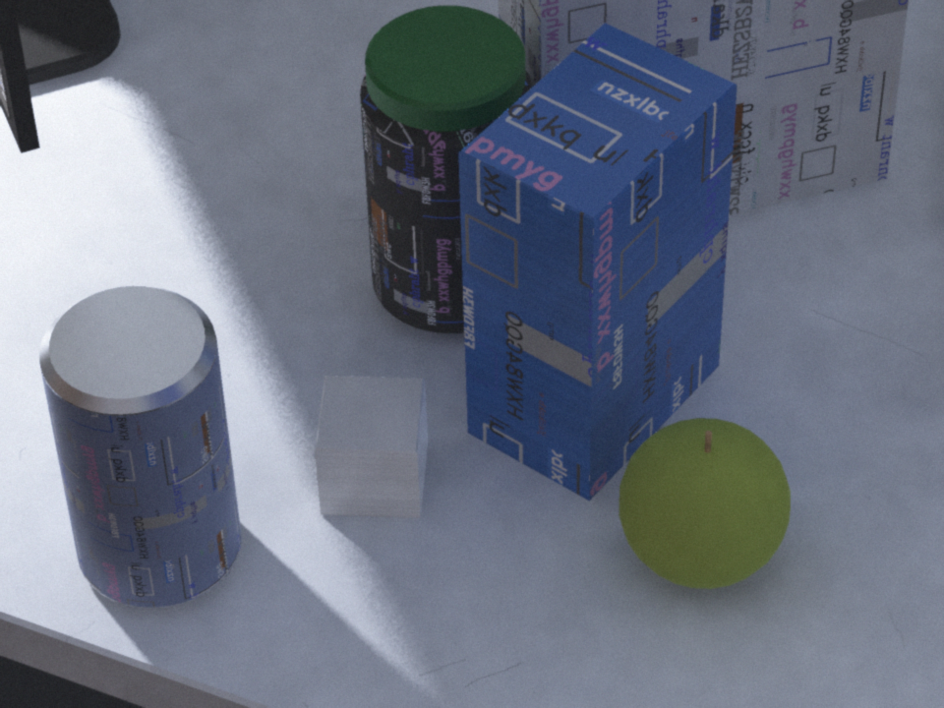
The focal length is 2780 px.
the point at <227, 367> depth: 1.190 m.
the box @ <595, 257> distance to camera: 1.034 m.
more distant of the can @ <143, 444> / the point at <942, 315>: The point at <942, 315>.
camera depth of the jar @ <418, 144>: 1.117 m.
